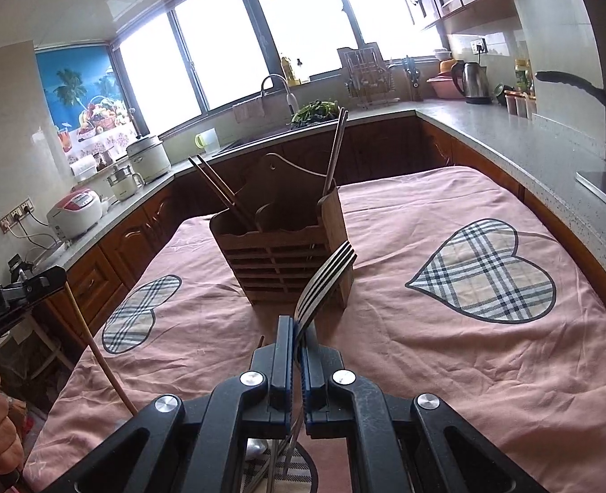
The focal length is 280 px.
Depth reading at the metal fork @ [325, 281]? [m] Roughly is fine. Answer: The metal fork @ [325, 281] is at a depth of 0.1 meters.
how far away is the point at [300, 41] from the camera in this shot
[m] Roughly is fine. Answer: The camera sees the point at [300, 41] at a depth of 1.6 meters.
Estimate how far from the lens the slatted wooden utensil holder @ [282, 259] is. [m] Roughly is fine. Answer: Seen from the camera, the slatted wooden utensil holder @ [282, 259] lies at a depth of 0.3 meters.
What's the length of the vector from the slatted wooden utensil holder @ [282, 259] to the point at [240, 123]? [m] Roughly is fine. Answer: The 3D distance between the slatted wooden utensil holder @ [282, 259] and the point at [240, 123] comes to 1.8 meters.
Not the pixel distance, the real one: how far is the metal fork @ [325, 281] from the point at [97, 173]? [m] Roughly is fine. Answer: The actual distance between the metal fork @ [325, 281] and the point at [97, 173] is close to 2.0 meters.
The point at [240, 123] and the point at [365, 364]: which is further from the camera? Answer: Checking the point at [240, 123] against the point at [365, 364], the farther from the camera turns out to be the point at [240, 123].
